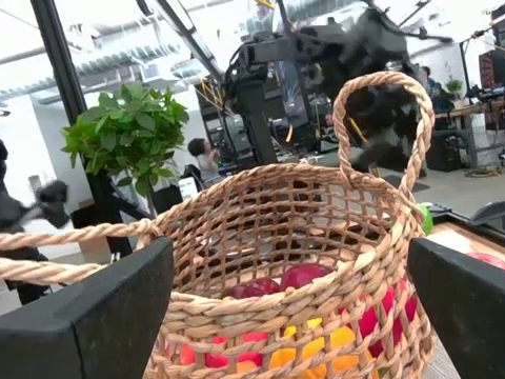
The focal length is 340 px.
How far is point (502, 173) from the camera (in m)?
3.91
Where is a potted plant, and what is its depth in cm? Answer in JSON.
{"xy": [123, 137], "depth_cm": 57.8}
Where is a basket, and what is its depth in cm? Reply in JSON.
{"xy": [291, 214], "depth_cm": 47.8}
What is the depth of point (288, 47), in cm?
57.8
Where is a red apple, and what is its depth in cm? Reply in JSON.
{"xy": [303, 273], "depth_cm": 47.2}
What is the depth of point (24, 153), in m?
4.95
